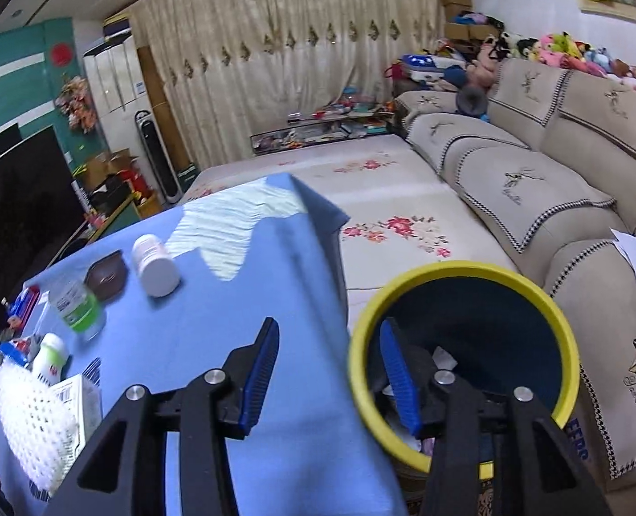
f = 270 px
Q1. Where in the image do you see the floral mat, and how far from the camera (in centimetres)? Write "null" for anything that's not in the picture.
A1. x=399, y=223, 119.1 cm

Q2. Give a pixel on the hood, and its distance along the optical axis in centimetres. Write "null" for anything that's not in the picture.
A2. null

Q3. What depth would a depth sensor at the camera report for the beige sofa at x=554, y=180? Write "null" for anything that's not in the picture.
A3. 73.0 cm.

Q4. Give the pixel coordinates of a yellow-rimmed blue bin. Write "null" for anything that's not in the picture.
A4. x=465, y=361

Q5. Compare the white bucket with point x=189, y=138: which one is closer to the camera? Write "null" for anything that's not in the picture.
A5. null

Q6. Where in the image can you see a dark brown dish? Write "null" for anything that's not in the picture.
A6. x=106, y=275

